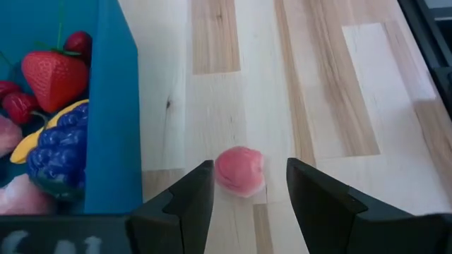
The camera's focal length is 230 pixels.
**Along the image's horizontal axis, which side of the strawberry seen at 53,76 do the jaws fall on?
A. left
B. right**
B

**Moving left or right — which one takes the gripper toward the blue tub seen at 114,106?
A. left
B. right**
A

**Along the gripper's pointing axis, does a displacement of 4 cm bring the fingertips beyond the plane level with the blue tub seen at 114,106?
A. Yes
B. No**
A

